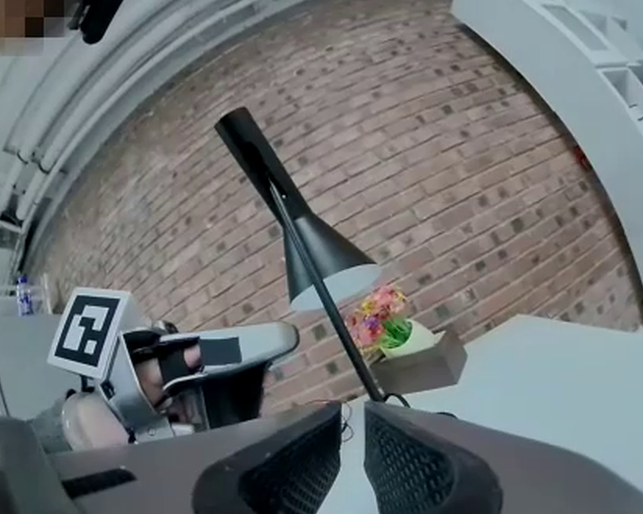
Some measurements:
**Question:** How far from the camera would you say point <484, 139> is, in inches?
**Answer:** 26.0 inches

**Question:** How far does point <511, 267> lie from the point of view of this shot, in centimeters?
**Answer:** 58.0 centimeters

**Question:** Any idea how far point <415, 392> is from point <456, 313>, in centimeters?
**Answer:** 27.7 centimeters

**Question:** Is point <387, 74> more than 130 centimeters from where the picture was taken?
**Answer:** nope

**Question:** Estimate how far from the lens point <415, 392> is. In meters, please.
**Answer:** 0.450 meters

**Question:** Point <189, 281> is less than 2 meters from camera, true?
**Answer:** yep

